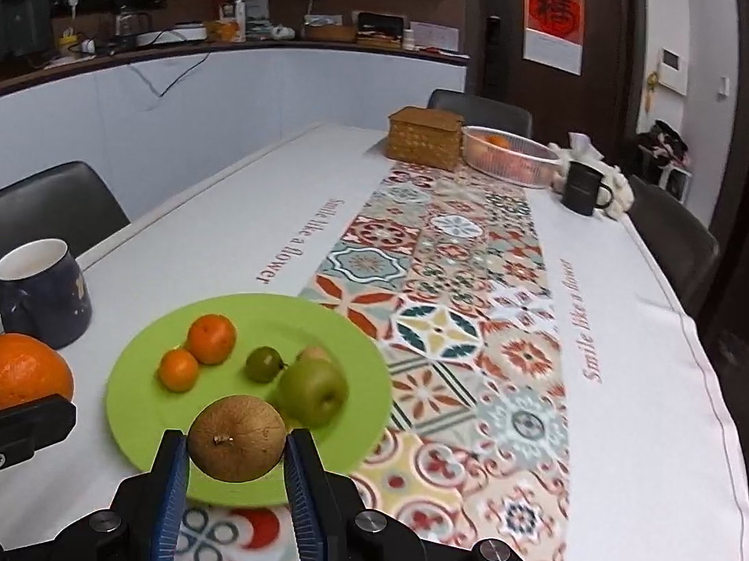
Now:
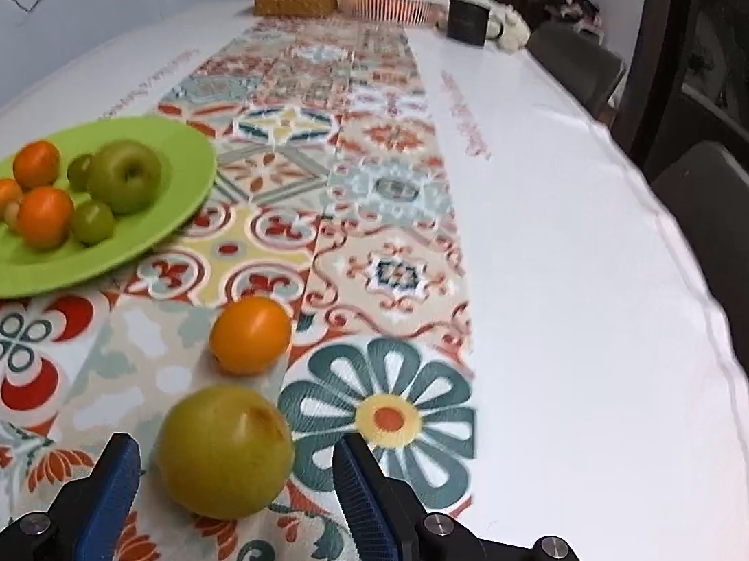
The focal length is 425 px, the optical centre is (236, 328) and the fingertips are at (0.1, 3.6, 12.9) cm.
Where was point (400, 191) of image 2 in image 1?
[531, 426]
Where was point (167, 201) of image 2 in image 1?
[348, 424]
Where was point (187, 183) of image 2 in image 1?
[368, 410]
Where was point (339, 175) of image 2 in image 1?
[485, 406]
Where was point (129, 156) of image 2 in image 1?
[325, 381]
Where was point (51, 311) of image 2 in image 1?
[238, 516]
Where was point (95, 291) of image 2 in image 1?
[279, 505]
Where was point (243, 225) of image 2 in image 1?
[408, 456]
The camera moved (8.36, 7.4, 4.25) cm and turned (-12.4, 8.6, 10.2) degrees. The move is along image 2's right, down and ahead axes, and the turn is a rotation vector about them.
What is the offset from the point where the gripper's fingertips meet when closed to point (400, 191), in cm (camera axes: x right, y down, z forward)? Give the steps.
In image 1: (531, 426)
Lens distortion: too large to triangulate
Depth ≈ 27.5 cm
Right of the camera ≈ 11.7 cm
Down from the camera ≈ -9.8 cm
From the fingertips = (right, down, depth) - fingertips = (11.7, -9.8, 27.5) - (0.1, 3.6, 12.9) = (11.6, -13.4, 14.6) cm
Between the fingers? no
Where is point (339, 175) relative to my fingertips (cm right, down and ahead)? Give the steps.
In image 1: (485, 406)
Lens distortion: too large to triangulate
Depth ≈ 29.0 cm
Right of the camera ≈ 7.5 cm
Down from the camera ≈ -11.2 cm
From the fingertips = (right, down, depth) - fingertips = (7.5, -11.2, 29.0) - (0.1, 3.6, 12.9) = (7.4, -14.8, 16.1) cm
Between the fingers? no
